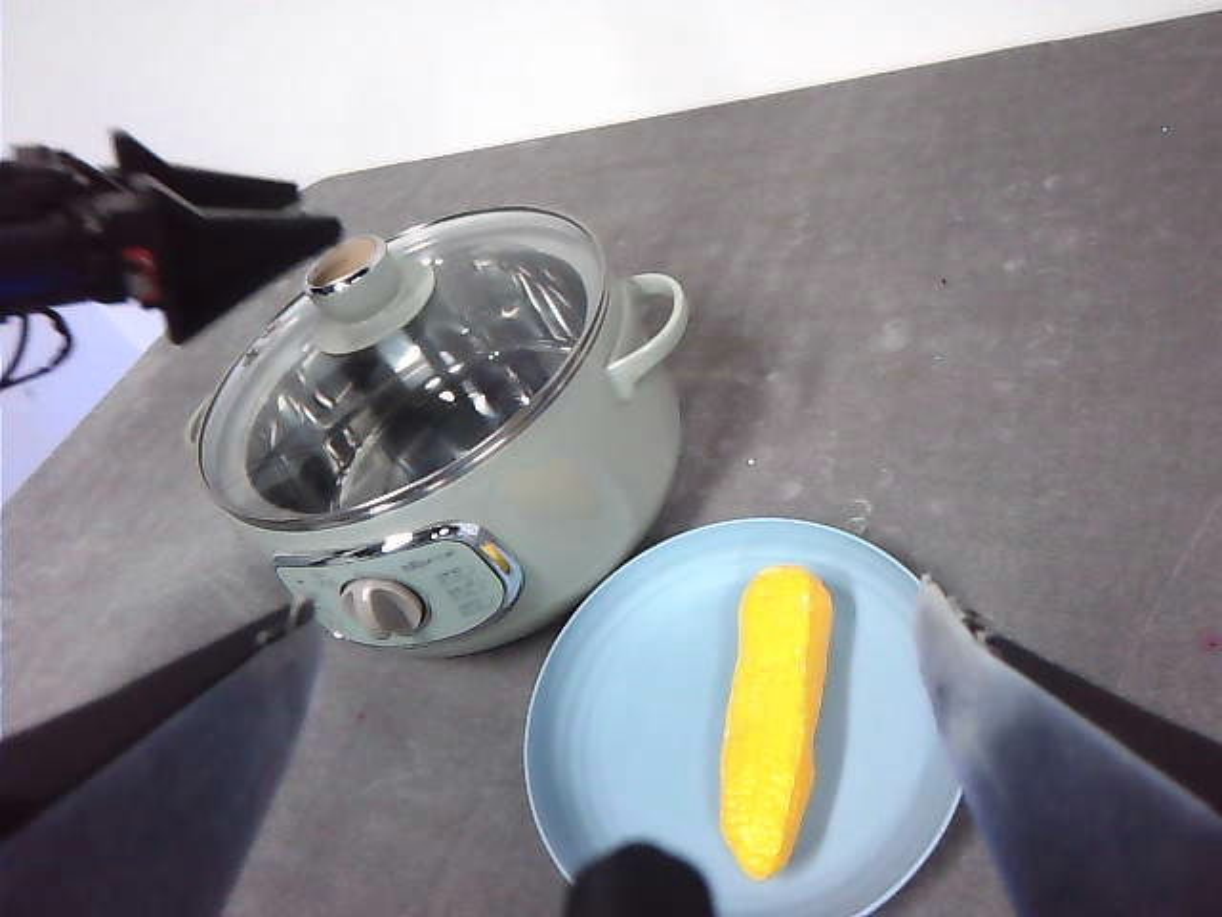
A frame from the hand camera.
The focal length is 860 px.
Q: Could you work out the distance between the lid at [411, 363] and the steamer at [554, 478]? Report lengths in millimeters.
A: 174
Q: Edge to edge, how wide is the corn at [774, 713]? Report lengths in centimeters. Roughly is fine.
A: 4
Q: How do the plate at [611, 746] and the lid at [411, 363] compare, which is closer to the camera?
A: plate
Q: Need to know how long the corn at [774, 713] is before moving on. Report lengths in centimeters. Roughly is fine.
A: 13
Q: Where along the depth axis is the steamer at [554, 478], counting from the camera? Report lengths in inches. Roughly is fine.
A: 16
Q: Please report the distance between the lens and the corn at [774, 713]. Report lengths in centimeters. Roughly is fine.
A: 35
